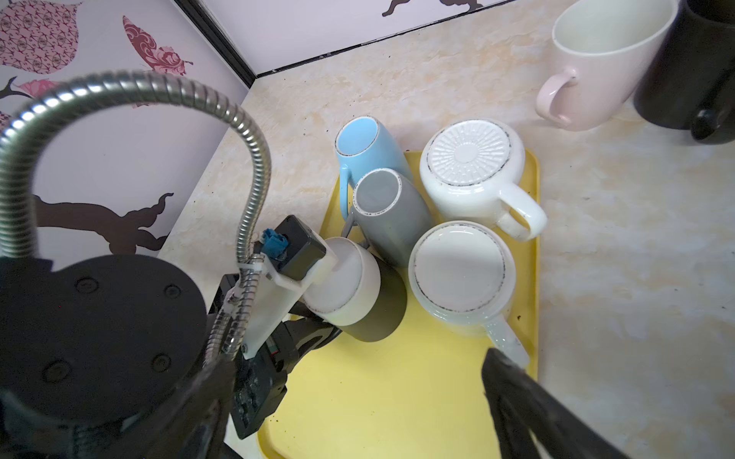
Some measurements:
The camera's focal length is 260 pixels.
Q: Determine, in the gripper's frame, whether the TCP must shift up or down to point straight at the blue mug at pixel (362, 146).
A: Up.
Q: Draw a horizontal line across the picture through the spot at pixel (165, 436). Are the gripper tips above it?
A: Yes.
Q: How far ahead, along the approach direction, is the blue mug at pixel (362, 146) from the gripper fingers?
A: About 233 mm.
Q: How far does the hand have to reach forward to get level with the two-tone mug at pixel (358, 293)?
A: About 105 mm.
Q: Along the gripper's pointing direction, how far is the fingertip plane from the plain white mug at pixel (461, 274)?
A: About 103 mm.
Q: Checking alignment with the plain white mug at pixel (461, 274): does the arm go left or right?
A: Right.
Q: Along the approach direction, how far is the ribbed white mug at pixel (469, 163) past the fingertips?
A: About 172 mm.
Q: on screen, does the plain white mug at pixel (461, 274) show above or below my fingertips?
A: Above.
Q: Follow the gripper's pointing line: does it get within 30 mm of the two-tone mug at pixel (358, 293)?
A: No.
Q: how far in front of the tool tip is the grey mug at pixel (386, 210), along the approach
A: About 153 mm.
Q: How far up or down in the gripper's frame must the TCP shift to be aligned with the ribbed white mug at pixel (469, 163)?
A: Up: 23 mm.
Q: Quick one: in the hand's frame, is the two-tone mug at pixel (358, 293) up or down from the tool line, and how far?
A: Down: 63 mm.
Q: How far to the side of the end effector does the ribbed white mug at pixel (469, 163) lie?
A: Right: 108 mm.
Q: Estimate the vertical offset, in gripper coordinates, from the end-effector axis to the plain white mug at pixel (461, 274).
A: Down: 43 mm.
